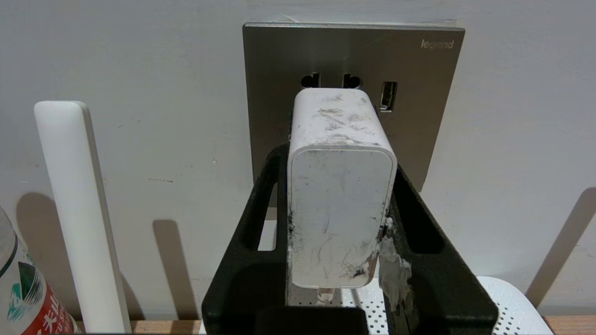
Estimate how far the dark grey wall socket at column 420, row 87 lies from point column 572, row 237 in the physical scene. (in m) No need to be exact. -> 0.16
Estimate how far point column 570, row 8 lies from point column 468, row 50 in the physical scene. (in m) No need to be exact. -> 0.04
Estimate how far point column 256, row 41 lies from point column 143, row 93 in the physical scene. (in m) No need to be exact. -> 0.06
Estimate how far point column 23, row 76 lies from point column 593, row 299 in the physical scene. (in m) No need to be exact. -> 0.38
